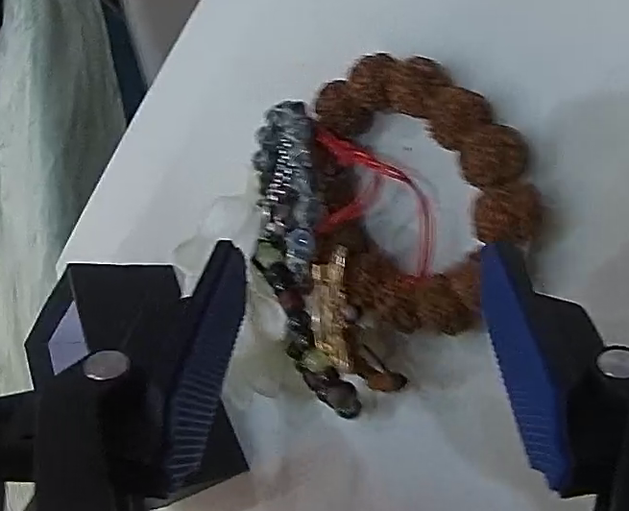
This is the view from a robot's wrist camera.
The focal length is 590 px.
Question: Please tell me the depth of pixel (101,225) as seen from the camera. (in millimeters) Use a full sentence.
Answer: By my estimate, pixel (101,225) is 389 mm from the camera.

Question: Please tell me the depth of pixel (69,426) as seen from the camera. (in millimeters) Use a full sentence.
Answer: By my estimate, pixel (69,426) is 72 mm from the camera.

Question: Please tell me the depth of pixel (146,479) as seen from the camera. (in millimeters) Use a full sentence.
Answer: By my estimate, pixel (146,479) is 76 mm from the camera.

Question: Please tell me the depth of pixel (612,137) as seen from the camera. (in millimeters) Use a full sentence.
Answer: By my estimate, pixel (612,137) is 142 mm from the camera.

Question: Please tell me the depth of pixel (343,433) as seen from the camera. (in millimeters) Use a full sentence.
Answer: By my estimate, pixel (343,433) is 227 mm from the camera.

